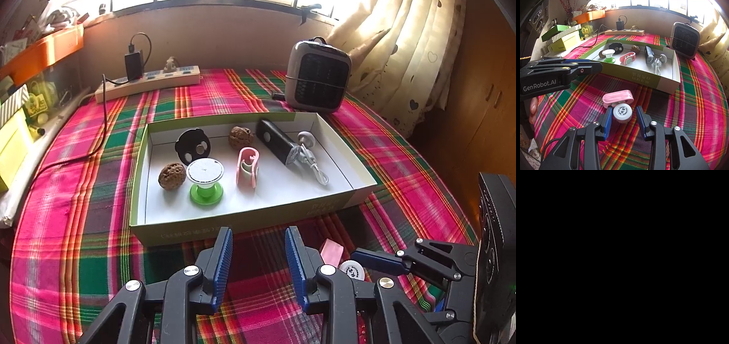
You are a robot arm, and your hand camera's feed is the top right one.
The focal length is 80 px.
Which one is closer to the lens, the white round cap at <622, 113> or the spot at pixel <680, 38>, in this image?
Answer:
the white round cap at <622, 113>
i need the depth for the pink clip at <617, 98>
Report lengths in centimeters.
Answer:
12.0 cm
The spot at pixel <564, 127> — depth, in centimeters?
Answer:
11.0 cm
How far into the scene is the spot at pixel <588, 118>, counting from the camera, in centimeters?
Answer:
12.4 cm
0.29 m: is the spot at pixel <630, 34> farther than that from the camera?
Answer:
yep
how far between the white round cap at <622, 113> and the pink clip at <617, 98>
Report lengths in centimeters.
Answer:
2.4 cm
